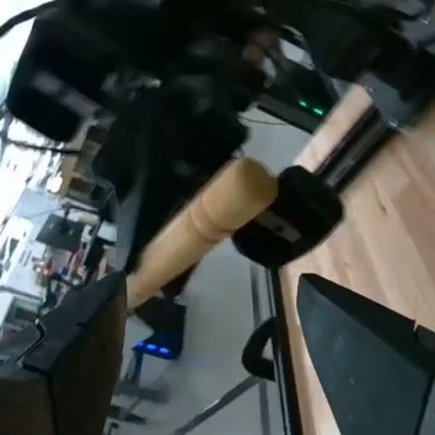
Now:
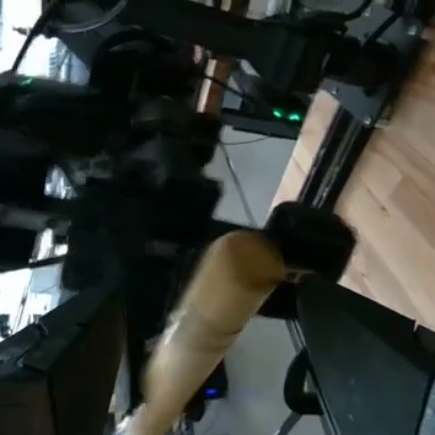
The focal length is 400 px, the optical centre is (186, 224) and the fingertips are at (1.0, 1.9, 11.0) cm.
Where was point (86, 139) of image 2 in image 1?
[146, 53]
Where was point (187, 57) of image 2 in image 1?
[251, 7]
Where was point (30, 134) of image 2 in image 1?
[102, 32]
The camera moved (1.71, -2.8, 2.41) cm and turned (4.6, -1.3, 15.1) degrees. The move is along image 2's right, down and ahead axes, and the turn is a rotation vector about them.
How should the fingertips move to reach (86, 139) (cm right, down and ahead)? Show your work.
Same point in image 1: (146, 53)
Lens distortion: small
Without the rotation = (146, 53) rotated by (-4.6, 1.3, -15.1) degrees = (118, 104)
Disparity in y = 104 − 139 = -35 px
Pixels from centre = 104 − 224 = -120 px
Depth = (focal length × move down − pixels from centre × move ahead) ÷ disparity = (400 × (-2.8) − (-120) × 2.41) ÷ (-35) = (-1120 − (-289.2)) ÷ (-35) = -830.8 ÷ (-35) = 23.7 cm
Right of the camera = (x − centre x) × depth ÷ focal length = (86 − 186) × 23.7 ÷ 400 = -5.9 cm
Down from the camera = (y − centre y) × depth ÷ focal length = (139 − 224) × 23.7 ÷ 400 = -5.0 cm
Offset = (right, down, depth) − fingertips = (-5.9, -5.0, 23.7) − (1.0, 1.9, 11.0) = (-6.9, -6.9, 12.7) cm
Between the fingers? no
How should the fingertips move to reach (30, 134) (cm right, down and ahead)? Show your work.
Same point in image 1: (102, 32)
Lens distortion: small
Without the rotation = (102, 32) rotated by (-4.6, 1.3, -15.1) degrees = (73, 97)
Disparity in x = 73 − 30 = 43 px
Pixels from centre = 73 − 186 = -113 px
Depth = (focal length × move right − pixels from centre × move ahead) ÷ disparity = (400 × 1.71 − (-113) × 2.41) ÷ 43 = (684 − (-272.33)) ÷ 43 = 956.33 ÷ 43 = 22.2 cm
Right of the camera = (x − centre x) × depth ÷ focal length = (30 − 186) × 22.2 ÷ 400 = -8.7 cm
Down from the camera = (y − centre y) × depth ÷ focal length = (134 − 224) × 22.2 ÷ 400 = -5.0 cm
Offset = (right, down, depth) − fingertips = (-8.7, -5.0, 22.2) − (1.0, 1.9, 11.0) = (-9.7, -6.9, 11.2) cm
Between the fingers? no
